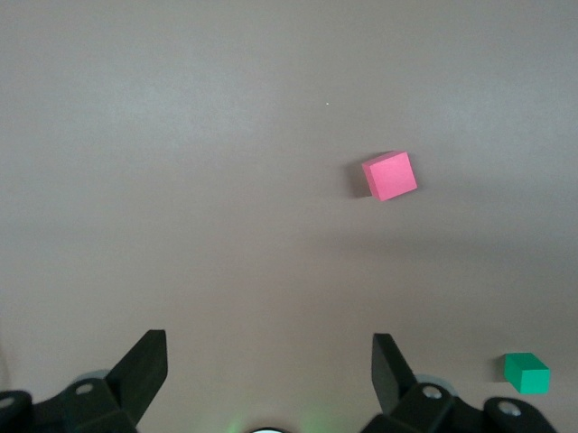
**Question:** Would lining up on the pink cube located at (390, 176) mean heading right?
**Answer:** yep

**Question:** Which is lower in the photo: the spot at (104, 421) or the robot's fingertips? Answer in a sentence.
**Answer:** The spot at (104, 421) is lower in the photo.

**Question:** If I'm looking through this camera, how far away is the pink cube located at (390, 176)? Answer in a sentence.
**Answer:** From the lens, the pink cube located at (390, 176) is about 20.9 inches away.

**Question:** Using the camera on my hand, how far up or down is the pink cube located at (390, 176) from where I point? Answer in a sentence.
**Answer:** Relative to where the jaws point in the wrist view, the pink cube located at (390, 176) is 3.8 inches up.

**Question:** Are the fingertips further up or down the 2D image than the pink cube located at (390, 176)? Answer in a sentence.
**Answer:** In the 2D image, the fingertips appear further down.

